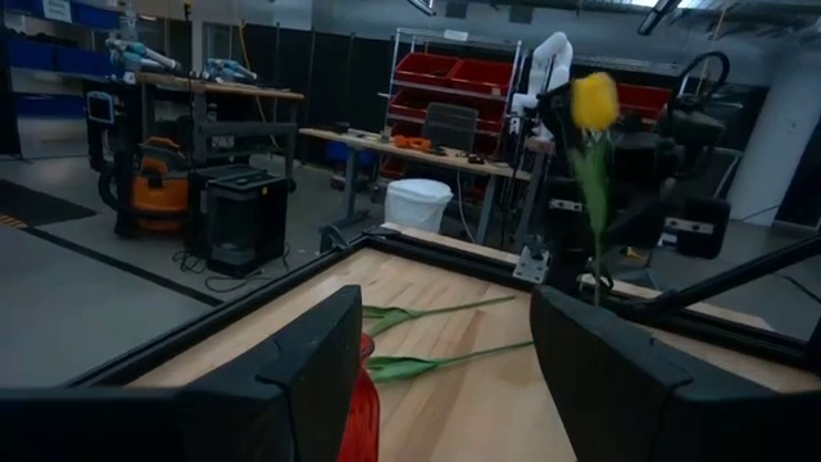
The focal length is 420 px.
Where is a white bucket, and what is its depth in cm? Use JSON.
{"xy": [417, 199], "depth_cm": 236.9}
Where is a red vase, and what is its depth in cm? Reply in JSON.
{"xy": [361, 438], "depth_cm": 31.9}
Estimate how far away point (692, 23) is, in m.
4.140
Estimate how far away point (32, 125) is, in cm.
367.5
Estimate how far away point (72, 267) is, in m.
2.167
